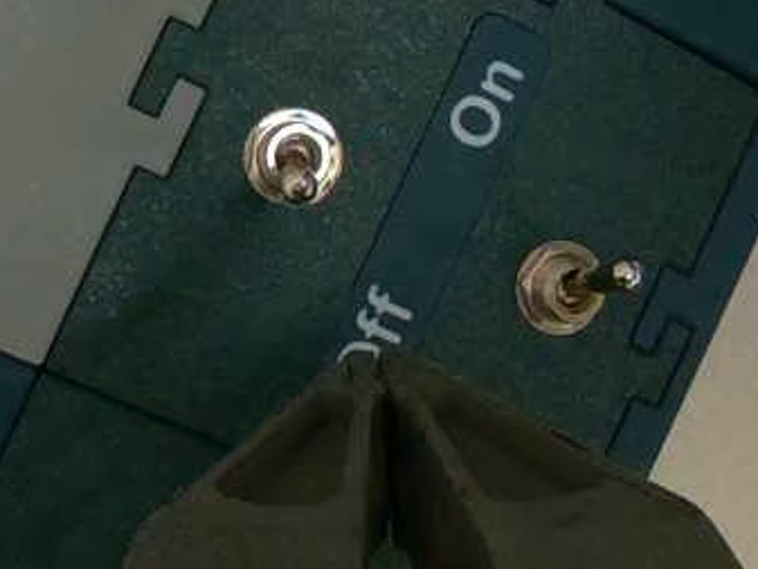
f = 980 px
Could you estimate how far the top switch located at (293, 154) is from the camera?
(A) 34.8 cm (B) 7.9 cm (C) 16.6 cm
(C) 16.6 cm
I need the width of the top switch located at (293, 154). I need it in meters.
0.017 m
